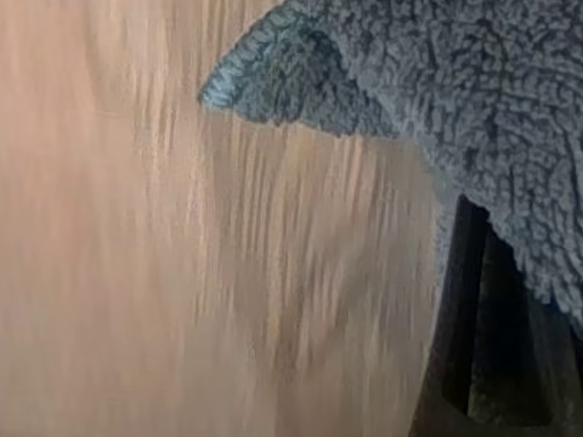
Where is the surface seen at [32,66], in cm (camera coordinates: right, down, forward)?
(-9.8, -6.0, 38.6)

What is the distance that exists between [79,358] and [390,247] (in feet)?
0.56

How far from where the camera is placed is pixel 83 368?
1.567ft

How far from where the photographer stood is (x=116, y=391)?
0.48 meters

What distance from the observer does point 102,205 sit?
0.42 m

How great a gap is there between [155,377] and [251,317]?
0.220 feet

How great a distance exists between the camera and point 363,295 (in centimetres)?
41.0

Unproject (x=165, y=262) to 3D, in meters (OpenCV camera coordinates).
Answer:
(-0.053, 0.018, 0.427)

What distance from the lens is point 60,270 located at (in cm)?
44.4

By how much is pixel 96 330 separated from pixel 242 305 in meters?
0.07

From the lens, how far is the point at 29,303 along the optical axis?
46.0cm

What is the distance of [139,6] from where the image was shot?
35.8cm

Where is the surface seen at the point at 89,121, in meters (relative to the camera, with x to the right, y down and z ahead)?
(-0.079, -0.040, 0.394)

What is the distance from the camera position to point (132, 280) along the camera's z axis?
0.44 m

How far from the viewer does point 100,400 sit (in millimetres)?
489
